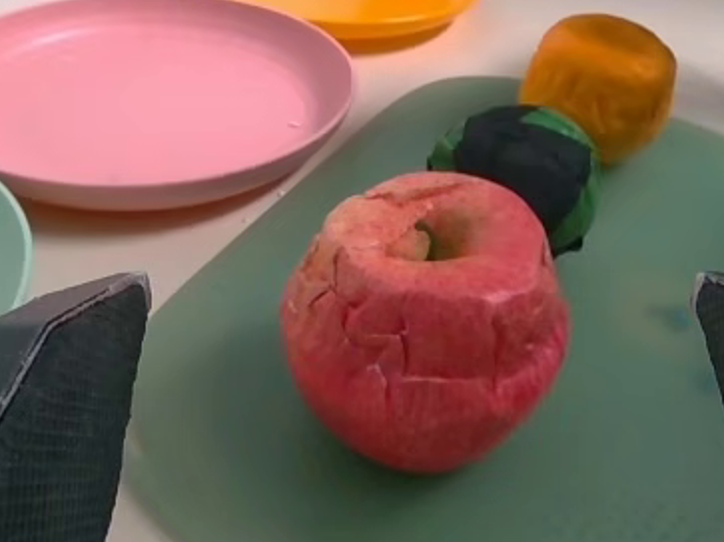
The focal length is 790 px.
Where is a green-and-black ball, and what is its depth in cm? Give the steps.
Location: (531, 150)
Edges: (467, 121), (595, 210)
Size in pixels = sqrt((595 - 467)**2 + (210 - 121)**2) = 156 px
Physical size ~ 5.4 cm
Distance from the camera = focal length * physical size / size in pixels = 790 * 5.4 / 156 = 27.3 cm
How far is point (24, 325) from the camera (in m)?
0.08
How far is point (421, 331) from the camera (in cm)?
18.3
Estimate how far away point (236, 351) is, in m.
0.25
